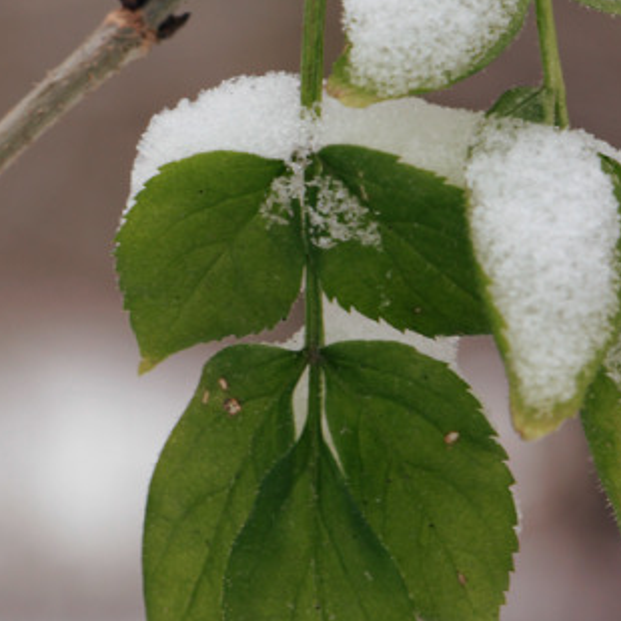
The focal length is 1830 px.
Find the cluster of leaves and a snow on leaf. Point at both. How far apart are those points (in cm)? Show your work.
Cluster of leaves: at (315, 481), depth: about 22.9 cm
Snow on leaf: at (547, 263), depth: about 20.3 cm
Gap in the image plane: about 3.6 cm
Depth gap = 22.9 - 20.3 = 2.6 cm
Distance = sqrt(gap in the image plane^2 + depth gap^2) = sqrt(3.6^2 + 2.6^2) = 4.4 cm
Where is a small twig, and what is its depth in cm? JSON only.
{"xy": [15, 139], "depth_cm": 25.2}
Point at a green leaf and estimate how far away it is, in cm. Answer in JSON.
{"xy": [209, 505], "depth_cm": 23.6}
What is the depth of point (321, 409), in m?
0.23
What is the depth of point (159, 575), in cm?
23.6
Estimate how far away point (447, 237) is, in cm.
22.5
